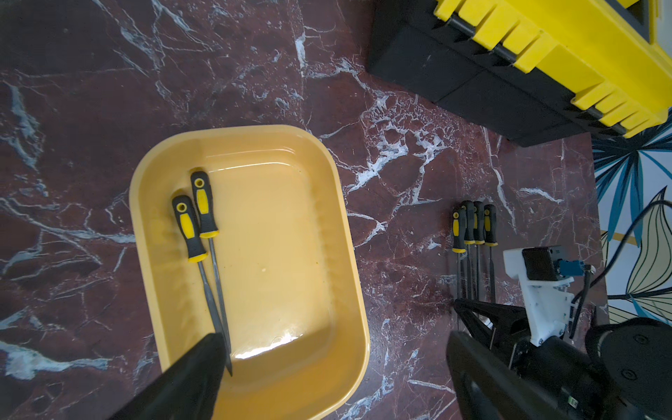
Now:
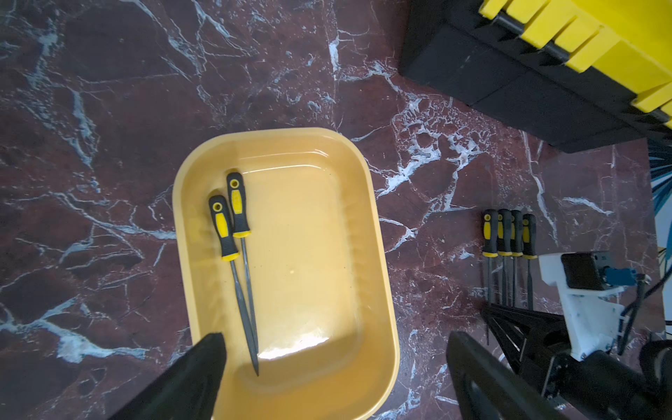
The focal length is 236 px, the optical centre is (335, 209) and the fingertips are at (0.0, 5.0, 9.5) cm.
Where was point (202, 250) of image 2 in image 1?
[165, 253]
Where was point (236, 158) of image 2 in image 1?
[200, 157]
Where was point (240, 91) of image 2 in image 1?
[203, 87]
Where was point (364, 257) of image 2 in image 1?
[335, 252]
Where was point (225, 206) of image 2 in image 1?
[191, 206]
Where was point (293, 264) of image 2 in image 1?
[264, 262]
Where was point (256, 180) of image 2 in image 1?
[223, 179]
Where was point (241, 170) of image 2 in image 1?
[206, 169]
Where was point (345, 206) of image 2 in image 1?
[315, 203]
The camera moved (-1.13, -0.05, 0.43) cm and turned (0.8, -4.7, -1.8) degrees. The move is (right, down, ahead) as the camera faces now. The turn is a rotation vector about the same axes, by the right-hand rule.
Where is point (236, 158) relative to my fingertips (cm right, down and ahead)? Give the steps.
Match in image 1: (200, 157)
Lens distortion: small
Corrected for the turn = (200, 157) rotated by (-0.8, 4.7, 1.8) degrees = (226, 159)
Disparity in x = 226 - 236 = -10 px
Pixels from centre = 226 - 335 = -109 px
Depth = (focal length * move right - pixels from centre * move ahead) / disparity = (236 * (-1.13) - (-109) * 0.43) / (-10) = (-266.68 - (-46.87)) / (-10) = -219.81 / (-10) = 22.0 cm
Right of the camera ≈ -9.3 cm
Down from the camera ≈ -4.4 cm
Offset = (right, down, depth) - fingertips = (-9.3, -4.4, 22.0) - (0.0, 5.0, 9.5) = (-9.3, -9.4, 12.5) cm
Between the fingers? no
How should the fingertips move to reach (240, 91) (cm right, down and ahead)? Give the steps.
Match in image 1: (203, 87)
Lens distortion: small
Corrected for the turn = (203, 87) rotated by (-0.8, 4.7, 1.8) degrees = (232, 92)
Disparity in x = 232 - 240 = -8 px, too small to triangulate
Depth ≈ 25.8 cm
Right of the camera ≈ -10.4 cm
Down from the camera ≈ -12.1 cm
Offset = (right, down, depth) - fingertips = (-10.4, -12.1, 25.8) - (0.0, 5.0, 9.5) = (-10.4, -17.1, 16.3) cm
Between the fingers? no
